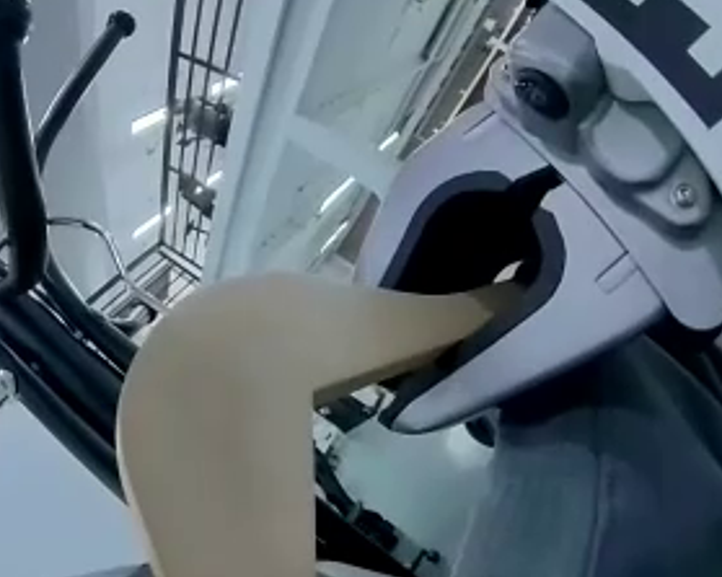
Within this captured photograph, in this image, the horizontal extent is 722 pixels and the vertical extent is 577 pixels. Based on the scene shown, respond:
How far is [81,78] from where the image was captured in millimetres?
217

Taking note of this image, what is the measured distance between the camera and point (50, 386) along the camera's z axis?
0.129 metres

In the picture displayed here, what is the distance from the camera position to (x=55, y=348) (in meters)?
0.133

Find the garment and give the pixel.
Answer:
(640, 495)

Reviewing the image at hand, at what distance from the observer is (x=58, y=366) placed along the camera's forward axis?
5.19 inches

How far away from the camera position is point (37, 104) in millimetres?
3517
